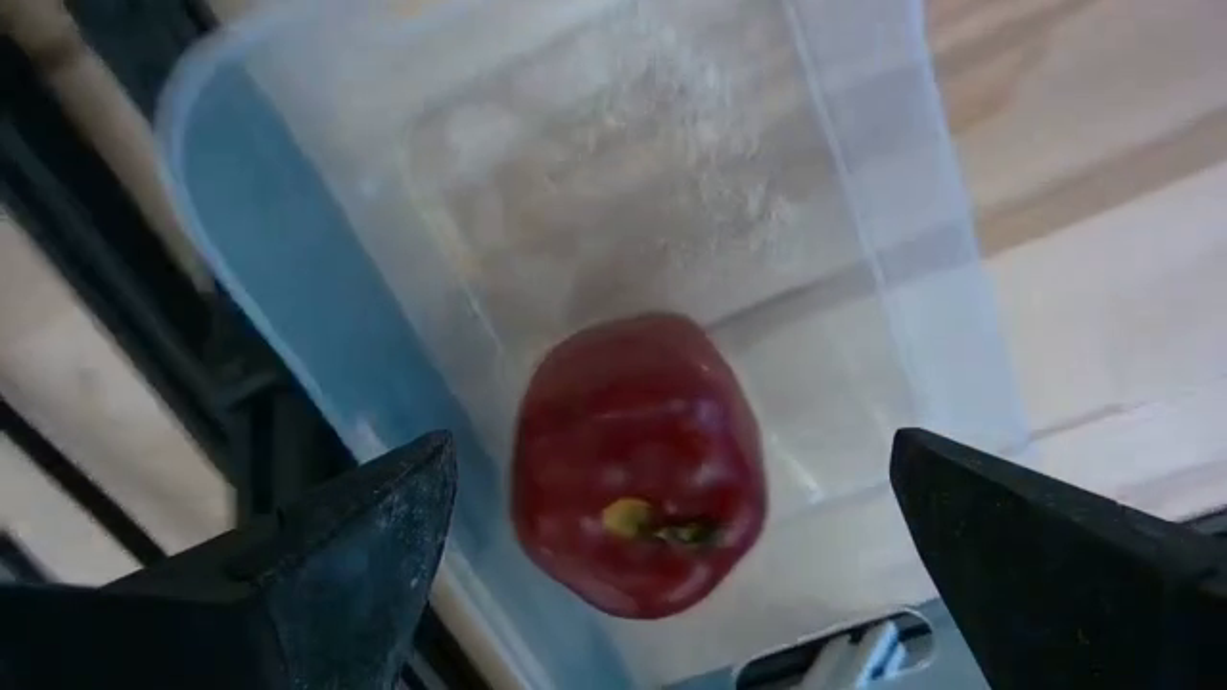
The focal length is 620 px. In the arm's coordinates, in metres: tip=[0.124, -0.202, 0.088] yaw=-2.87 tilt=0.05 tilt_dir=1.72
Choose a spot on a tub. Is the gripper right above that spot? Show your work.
Tub: pixel (574, 229)
Where the gripper would land: (666, 385)
Error right in the image ≈ -0.025 m
Error up in the image ≈ 0.019 m
Image right, in the arm's axes = (cos(yaw), sin(yaw)) = (cos(-2.87), sin(-2.87)) = (-0.963, -0.268)
Image up, in the arm's axes = (-sin(yaw), cos(yaw)) = (0.268, -0.963)
Move = error right · image right + error up · image up = -0.025 · (-0.963, -0.268) + 0.019 · (0.268, -0.963) = (0.029, -0.012) m
Target = tip + move = (0.124, -0.202) + (0.029, -0.012) = (0.153, -0.214) m
Distance to move = √(0.029² + (-0.012)²) = 0.031 m
Lined up (within 0.02 m)? 0.031 ≥ 0.02, so no
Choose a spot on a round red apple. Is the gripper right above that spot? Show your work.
Round red apple: pixel (637, 466)
Where the gripper would land: (666, 385)
Error right in the image ≈ -0.006 m
Error up in the image ≈ -0.015 m
Image right, in the arm's axes = (cos(yaw), sin(yaw)) = (cos(-2.87), sin(-2.87)) = (-0.963, -0.268)
Image up, in the arm's axes = (-sin(yaw), cos(yaw)) = (0.268, -0.963)
Move = error right · image right + error up · image up = -0.006 · (-0.963, -0.268) + (-0.015) · (0.268, -0.963) = (0.002, 0.016) m
Target = tip + move = (0.124, -0.202) + (0.002, 0.016) = (0.126, -0.186) m
Distance to move = √(0.002² + 0.016²) = 0.016 m
Lined up (within 0.02 m)? 0.016 < 0.02, so yes
